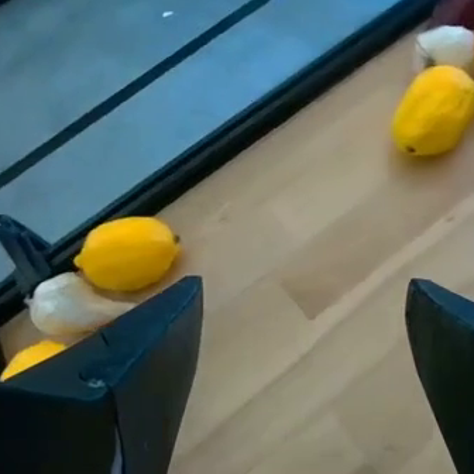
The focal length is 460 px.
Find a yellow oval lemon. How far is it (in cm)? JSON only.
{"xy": [439, 105], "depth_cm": 30.3}
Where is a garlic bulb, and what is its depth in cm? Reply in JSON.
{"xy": [445, 44], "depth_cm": 33.1}
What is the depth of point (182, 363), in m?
0.09
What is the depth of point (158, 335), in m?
0.08
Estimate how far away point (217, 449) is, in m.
0.27
